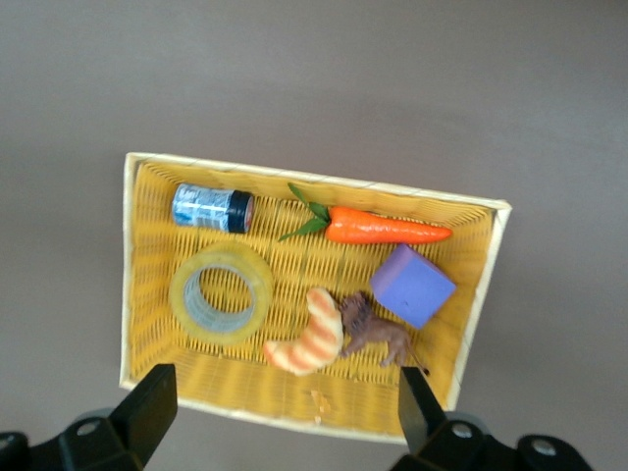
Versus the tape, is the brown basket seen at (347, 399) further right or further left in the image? right
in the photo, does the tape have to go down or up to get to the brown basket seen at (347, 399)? down
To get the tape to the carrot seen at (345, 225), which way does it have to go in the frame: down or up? up
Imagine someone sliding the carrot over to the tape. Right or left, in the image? left
